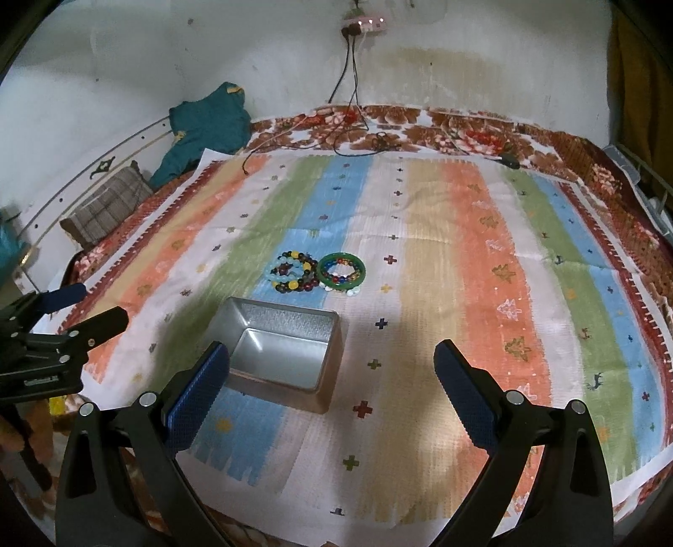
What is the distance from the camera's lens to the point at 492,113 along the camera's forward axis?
29.65 inches

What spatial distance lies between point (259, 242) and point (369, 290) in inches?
9.28

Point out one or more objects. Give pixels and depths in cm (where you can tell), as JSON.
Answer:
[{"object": "empty rectangular metal tin", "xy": [280, 351], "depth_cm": 30.7}, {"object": "beaded bracelets", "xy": [295, 272]}]

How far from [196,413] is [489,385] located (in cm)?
10.4

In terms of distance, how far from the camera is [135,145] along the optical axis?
78.7 cm

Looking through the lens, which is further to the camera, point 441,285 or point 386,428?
point 441,285

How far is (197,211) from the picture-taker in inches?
23.79

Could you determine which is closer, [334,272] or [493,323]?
[493,323]

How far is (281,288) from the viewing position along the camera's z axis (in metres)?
0.384

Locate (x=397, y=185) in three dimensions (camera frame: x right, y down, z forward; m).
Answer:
(0.144, -0.209, 0.568)

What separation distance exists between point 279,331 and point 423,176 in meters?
0.509

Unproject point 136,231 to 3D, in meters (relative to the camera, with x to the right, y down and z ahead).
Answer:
(-0.606, -0.132, 0.604)

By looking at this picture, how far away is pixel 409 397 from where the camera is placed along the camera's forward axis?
0.810ft

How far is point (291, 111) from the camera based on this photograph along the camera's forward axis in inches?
39.09

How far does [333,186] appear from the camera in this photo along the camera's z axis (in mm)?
595

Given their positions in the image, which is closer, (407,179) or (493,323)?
(493,323)

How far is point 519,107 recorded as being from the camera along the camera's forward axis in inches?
26.87

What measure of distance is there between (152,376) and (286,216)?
1.309 ft
